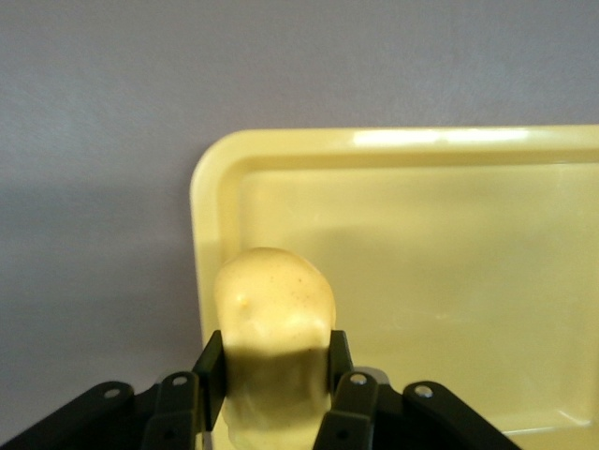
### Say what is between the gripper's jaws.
A rounded, pale yellow object that looks like a potato is between the jaws.

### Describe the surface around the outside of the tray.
It is a plain, smooth grey surface.

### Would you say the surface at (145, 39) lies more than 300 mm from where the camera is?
No.

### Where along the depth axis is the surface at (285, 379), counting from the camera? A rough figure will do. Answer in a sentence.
From the viewpoint of this photo, the surface at (285, 379) is 136 mm away.

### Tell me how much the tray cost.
I can't tell the tray's price from a photo.

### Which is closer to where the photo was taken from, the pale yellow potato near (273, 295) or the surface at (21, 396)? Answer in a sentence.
Between the pale yellow potato near (273, 295) and the surface at (21, 396), the one more in the foreground is the pale yellow potato near (273, 295).

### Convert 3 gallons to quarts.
12 quarts

